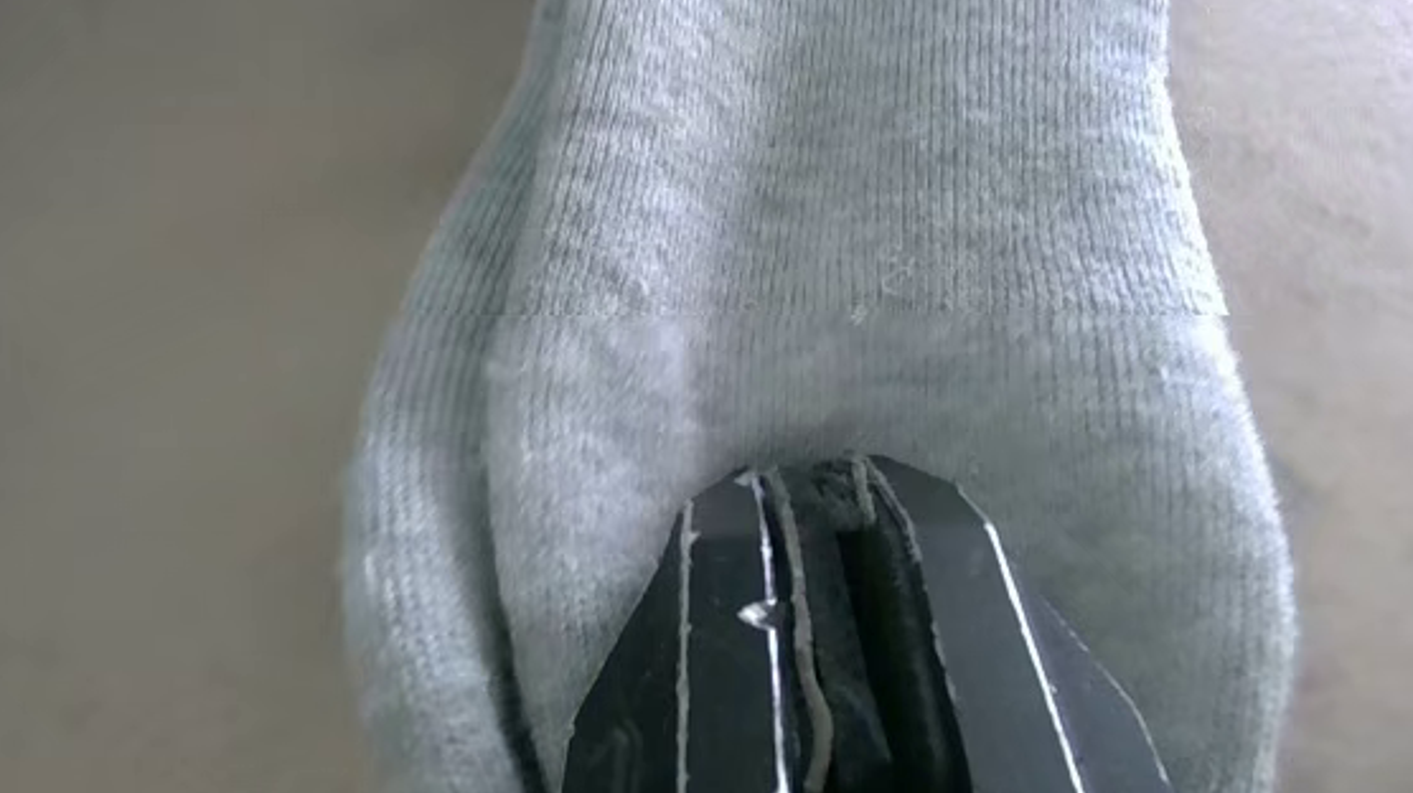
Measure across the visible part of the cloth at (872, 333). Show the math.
Real size ≈ 8.4 cm
Opposite edges: (363, 419), (1213, 276)
Size in pixels = sqrt((1213 - 363)^2 + (419 - 276)^2) = 862 px
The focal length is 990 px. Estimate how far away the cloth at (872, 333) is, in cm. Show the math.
Depth = focal length * real size / size in pixels = 990 * 8.4 / 862 = 9.6 cm
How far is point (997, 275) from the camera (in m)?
0.098
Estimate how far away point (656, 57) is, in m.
0.106
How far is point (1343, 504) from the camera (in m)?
0.092
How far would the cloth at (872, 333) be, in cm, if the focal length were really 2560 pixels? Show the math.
Depth = focal length * real size / size in pixels = 2560 * 8.4 / 862 = 24.9 cm
